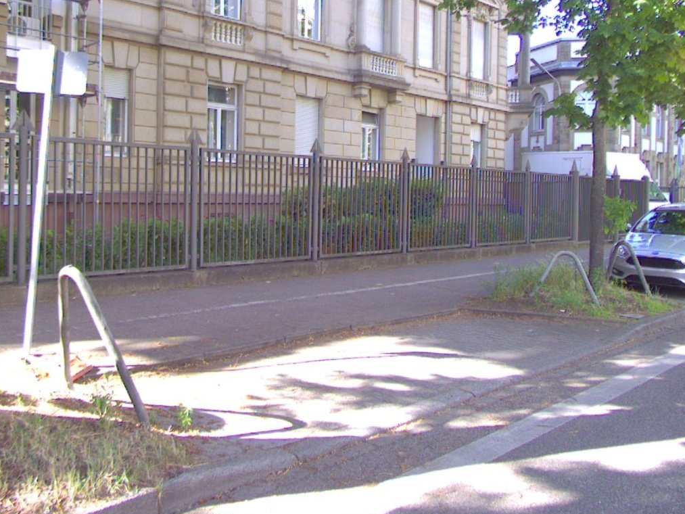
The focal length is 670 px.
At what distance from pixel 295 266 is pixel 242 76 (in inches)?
313

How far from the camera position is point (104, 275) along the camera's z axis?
28.5ft

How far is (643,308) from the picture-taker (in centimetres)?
939

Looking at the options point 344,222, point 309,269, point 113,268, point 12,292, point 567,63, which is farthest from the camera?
point 567,63

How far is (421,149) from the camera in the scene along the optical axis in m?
25.4

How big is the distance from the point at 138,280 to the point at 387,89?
1491 centimetres

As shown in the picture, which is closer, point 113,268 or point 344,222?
point 113,268

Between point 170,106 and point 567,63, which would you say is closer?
point 170,106

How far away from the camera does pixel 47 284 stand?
7.87 m

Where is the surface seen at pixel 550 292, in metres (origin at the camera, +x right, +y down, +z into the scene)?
(2.74, 0.44, 9.42)

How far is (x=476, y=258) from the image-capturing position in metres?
14.7

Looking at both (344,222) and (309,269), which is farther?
(344,222)

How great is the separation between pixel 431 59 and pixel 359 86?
4.59 m

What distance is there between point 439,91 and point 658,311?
15947 mm

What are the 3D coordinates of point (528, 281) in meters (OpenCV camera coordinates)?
(2.70, 0.32, 10.32)

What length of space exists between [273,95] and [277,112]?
1.49 feet

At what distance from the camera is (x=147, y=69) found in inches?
600

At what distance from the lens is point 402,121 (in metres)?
22.7

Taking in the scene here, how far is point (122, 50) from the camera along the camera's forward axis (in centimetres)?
1466

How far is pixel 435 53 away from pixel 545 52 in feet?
54.2

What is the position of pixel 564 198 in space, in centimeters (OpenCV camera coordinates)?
(586, -154, 1860)

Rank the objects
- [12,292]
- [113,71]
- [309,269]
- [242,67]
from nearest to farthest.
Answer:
1. [12,292]
2. [309,269]
3. [113,71]
4. [242,67]

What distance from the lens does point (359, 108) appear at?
21.0m
